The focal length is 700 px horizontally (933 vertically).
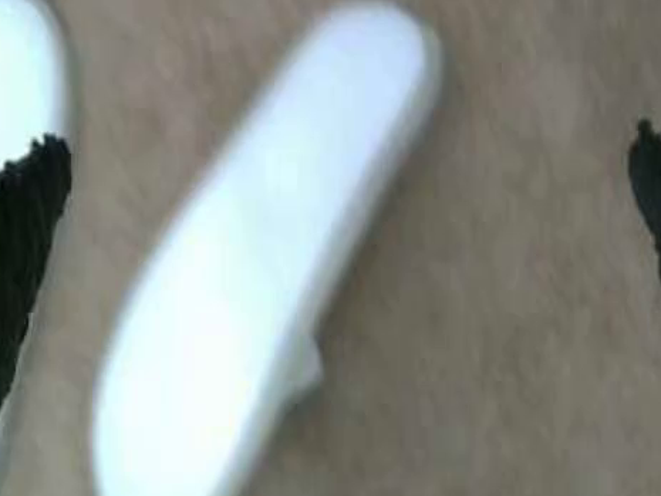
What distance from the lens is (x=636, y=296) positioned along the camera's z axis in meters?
0.344

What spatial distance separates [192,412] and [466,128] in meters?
0.181

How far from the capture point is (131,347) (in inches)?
13.75

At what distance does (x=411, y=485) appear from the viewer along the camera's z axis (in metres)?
0.347

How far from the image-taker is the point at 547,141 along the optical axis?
0.364 m

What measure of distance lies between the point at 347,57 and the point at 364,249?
0.253 ft

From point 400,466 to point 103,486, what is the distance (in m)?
0.151

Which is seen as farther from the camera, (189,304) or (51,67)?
(51,67)

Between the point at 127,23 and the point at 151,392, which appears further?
the point at 127,23

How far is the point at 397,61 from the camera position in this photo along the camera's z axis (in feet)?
1.179

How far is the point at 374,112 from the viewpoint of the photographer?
0.347 m

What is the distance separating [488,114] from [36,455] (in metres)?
0.286

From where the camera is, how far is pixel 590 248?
35.1 cm

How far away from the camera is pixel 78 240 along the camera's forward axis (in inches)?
15.95

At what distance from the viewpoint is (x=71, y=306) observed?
15.70 inches

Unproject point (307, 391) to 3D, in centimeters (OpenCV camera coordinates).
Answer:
(-1.2, 5.5, 36.4)

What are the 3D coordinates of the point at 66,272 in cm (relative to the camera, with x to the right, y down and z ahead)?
(-15.6, 1.0, 40.3)

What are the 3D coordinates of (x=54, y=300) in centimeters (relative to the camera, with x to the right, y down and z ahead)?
(-16.2, 2.3, 40.0)

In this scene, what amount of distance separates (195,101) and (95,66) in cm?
7.3

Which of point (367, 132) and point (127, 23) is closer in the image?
point (367, 132)

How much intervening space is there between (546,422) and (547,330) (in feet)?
0.109
